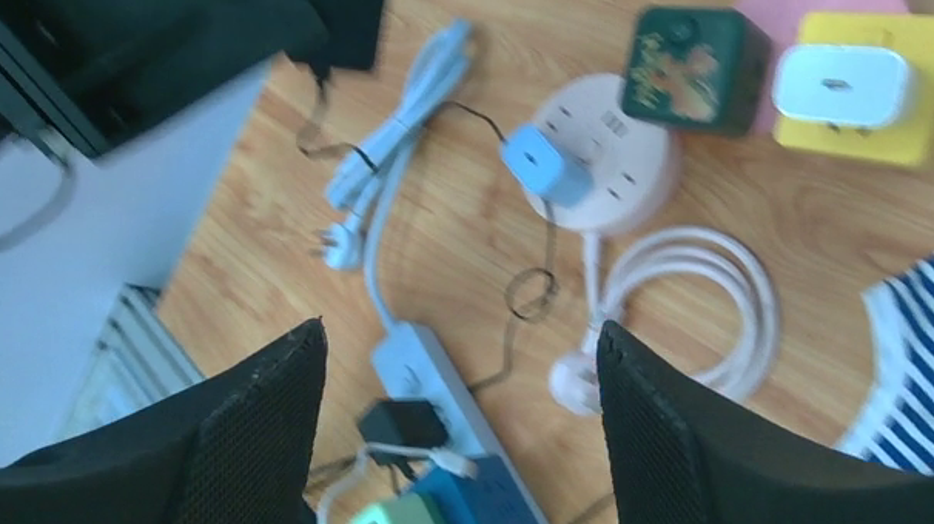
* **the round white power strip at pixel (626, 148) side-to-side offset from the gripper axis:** Right 0.089 m
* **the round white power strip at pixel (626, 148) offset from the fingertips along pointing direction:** 0.223 m
